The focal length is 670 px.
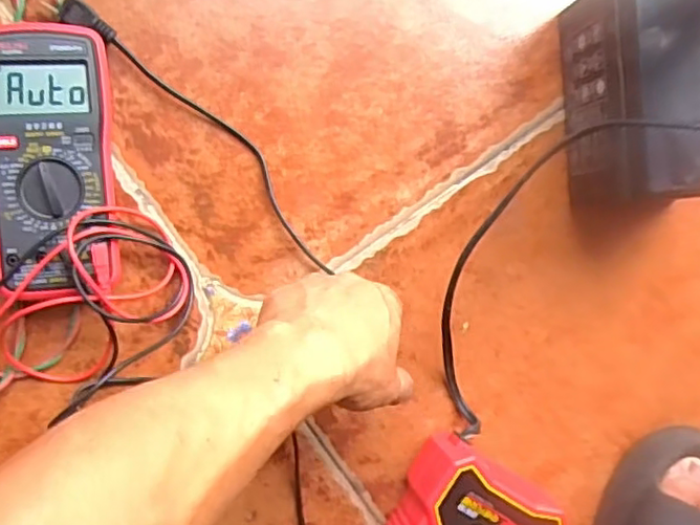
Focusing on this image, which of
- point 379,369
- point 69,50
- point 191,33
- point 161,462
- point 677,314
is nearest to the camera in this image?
point 161,462

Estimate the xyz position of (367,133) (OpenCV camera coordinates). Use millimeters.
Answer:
(11, -96, 507)

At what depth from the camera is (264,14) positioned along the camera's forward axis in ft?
1.619

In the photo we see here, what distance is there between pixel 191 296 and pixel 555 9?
348 millimetres

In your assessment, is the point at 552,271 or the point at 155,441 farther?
the point at 552,271

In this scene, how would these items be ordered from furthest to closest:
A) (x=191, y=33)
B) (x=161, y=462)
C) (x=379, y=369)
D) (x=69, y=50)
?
1. (x=191, y=33)
2. (x=69, y=50)
3. (x=379, y=369)
4. (x=161, y=462)

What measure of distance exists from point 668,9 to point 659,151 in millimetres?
86

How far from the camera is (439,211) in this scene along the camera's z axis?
0.514m

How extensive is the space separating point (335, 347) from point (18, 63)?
0.293m

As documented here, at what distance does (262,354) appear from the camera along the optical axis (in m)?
0.307

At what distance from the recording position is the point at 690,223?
1.803ft

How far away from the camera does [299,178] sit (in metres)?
0.498

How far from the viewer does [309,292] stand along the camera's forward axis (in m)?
0.380

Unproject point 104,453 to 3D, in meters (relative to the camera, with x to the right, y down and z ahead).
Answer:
(-0.086, 0.067, 0.225)

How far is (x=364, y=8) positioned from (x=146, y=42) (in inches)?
6.44

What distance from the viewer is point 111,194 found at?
46.1 cm

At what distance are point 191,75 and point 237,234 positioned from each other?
0.398 ft

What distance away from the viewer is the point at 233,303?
0.498 meters

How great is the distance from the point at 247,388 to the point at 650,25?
337 mm

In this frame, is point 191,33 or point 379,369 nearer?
point 379,369

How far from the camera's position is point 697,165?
45.0cm

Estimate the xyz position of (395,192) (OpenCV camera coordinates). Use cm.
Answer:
(3.2, -5.3, 51.1)
